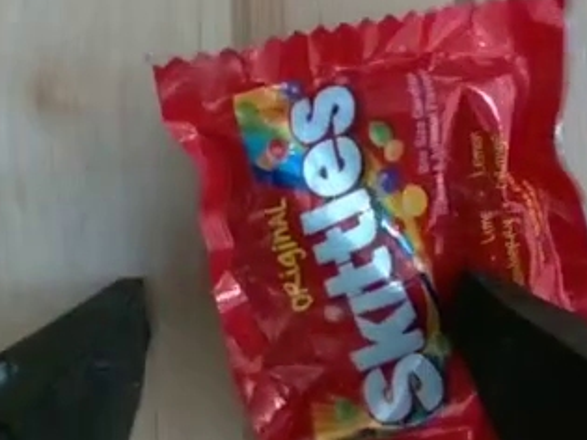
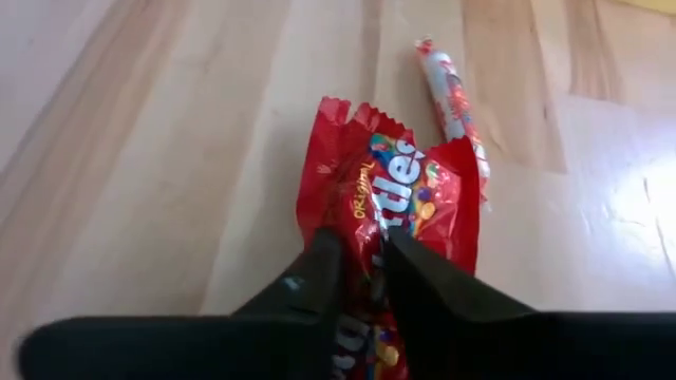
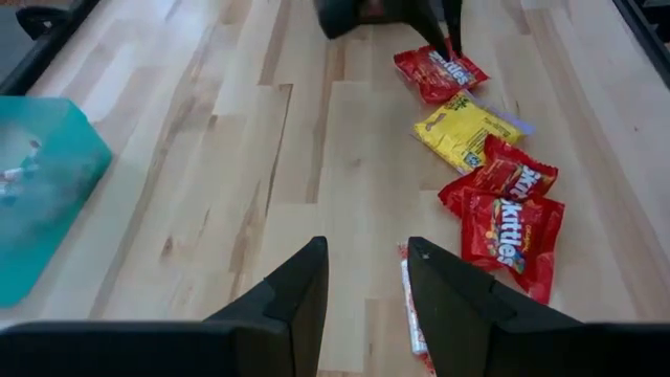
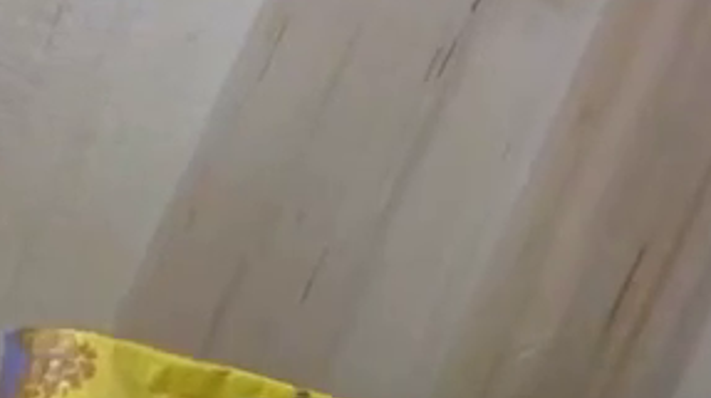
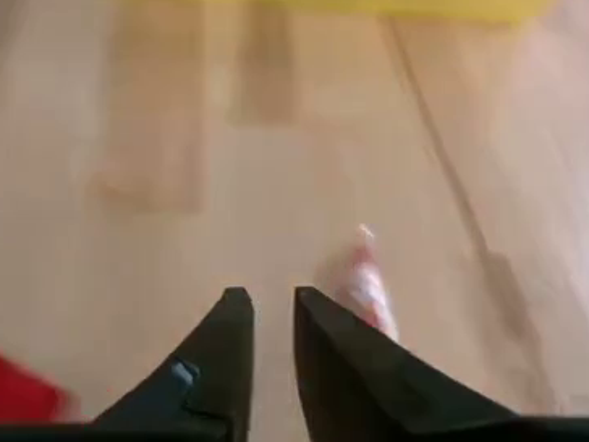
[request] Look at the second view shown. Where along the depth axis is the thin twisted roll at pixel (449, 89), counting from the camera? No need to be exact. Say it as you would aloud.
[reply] Fourteen centimetres.
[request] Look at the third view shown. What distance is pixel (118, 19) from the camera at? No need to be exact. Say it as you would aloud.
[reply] Fifty-one centimetres.
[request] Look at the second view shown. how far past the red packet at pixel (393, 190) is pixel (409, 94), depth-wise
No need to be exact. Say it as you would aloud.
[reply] Five centimetres.
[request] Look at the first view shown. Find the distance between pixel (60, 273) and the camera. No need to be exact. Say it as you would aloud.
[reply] Ten centimetres.
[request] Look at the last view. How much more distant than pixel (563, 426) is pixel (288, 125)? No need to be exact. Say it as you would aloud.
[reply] Nineteen centimetres.
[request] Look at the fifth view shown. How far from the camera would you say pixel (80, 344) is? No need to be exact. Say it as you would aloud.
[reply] Fifteen centimetres.
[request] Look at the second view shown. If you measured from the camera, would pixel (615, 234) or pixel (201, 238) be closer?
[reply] Pixel (201, 238).
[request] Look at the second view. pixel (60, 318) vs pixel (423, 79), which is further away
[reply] Pixel (423, 79).
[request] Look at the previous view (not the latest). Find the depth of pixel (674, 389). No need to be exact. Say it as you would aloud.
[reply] Twelve centimetres.
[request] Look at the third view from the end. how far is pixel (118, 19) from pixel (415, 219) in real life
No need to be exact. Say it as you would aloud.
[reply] Fifty-four centimetres.
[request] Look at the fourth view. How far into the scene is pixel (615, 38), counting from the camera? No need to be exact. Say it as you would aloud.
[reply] Twelve centimetres.
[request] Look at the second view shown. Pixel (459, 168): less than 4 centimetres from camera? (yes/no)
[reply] No.
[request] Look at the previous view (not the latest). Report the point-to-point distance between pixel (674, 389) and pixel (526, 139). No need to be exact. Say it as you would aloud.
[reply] Four centimetres.
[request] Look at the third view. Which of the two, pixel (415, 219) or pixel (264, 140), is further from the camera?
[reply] Pixel (264, 140).
